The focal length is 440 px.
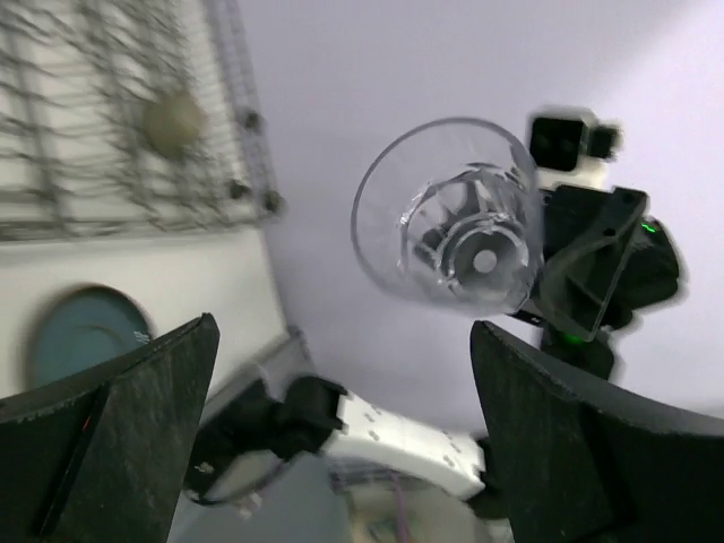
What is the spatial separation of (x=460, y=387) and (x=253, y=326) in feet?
1.26

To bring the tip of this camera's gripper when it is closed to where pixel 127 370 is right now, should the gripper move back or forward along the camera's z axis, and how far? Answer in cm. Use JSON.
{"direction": "back", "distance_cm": 5.3}

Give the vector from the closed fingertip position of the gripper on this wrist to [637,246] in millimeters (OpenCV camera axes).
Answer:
(219, -40, 189)

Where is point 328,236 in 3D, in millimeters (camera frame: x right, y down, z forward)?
(-57, -67, 794)

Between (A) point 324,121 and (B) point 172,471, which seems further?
(A) point 324,121

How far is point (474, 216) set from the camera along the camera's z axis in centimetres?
19.8

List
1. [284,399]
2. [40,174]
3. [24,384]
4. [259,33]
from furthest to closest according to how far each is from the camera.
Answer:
[259,33]
[284,399]
[40,174]
[24,384]

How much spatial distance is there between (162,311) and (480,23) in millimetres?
612

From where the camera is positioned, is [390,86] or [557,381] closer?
[557,381]

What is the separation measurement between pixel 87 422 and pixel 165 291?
0.46m

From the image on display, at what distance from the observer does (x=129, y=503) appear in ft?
0.31

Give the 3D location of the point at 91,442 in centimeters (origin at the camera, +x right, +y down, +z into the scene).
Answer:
(-5.0, 3.1, 8.1)

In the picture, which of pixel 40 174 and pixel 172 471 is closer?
pixel 172 471

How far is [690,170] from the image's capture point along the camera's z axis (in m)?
0.64

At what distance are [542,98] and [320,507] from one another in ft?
2.55

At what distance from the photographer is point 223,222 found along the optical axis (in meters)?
0.65

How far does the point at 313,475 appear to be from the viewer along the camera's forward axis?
0.78m

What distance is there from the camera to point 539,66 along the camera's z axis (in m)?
0.66

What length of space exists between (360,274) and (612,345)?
1.515 feet

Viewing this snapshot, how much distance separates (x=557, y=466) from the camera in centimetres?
8.3

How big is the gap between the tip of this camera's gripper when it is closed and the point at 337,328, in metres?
0.69

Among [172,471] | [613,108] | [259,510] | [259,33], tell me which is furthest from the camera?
[259,33]

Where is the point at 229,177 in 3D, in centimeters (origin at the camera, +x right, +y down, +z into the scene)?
(-19.8, -14.7, 66.5)

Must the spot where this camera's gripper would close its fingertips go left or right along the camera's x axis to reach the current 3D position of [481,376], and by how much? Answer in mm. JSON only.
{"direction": "right", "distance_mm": 43}

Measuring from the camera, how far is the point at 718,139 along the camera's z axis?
2.063ft

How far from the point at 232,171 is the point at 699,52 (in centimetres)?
69.1

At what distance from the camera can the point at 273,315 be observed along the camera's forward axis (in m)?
0.75
